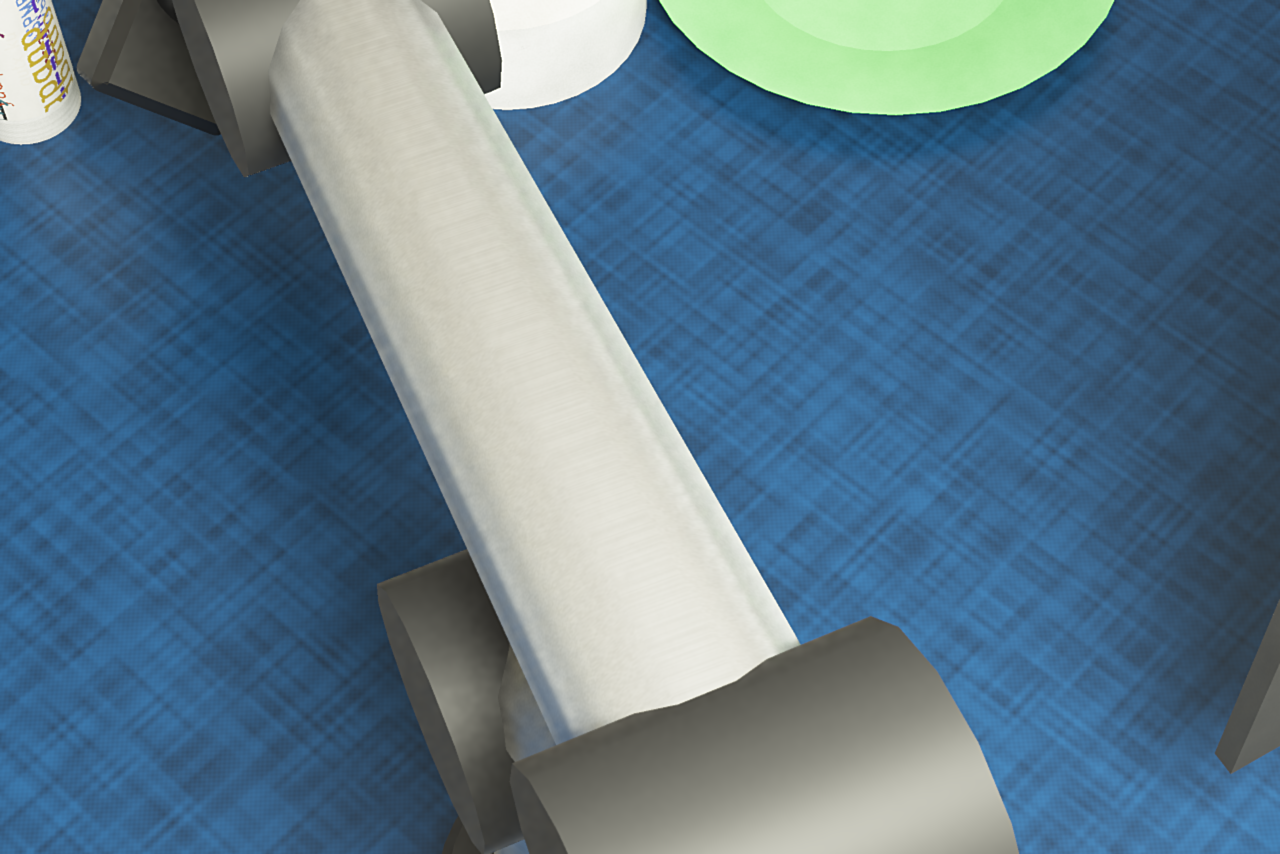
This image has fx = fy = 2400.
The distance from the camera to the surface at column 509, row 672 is 60.3 cm.
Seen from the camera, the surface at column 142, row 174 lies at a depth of 98.4 cm.
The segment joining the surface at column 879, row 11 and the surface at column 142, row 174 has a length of 31.7 cm.
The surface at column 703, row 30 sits 100.4 cm from the camera.
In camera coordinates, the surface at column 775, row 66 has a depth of 99.4 cm.
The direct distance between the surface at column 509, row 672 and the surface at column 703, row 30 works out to 46.4 cm.
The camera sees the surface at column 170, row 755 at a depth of 84.0 cm.
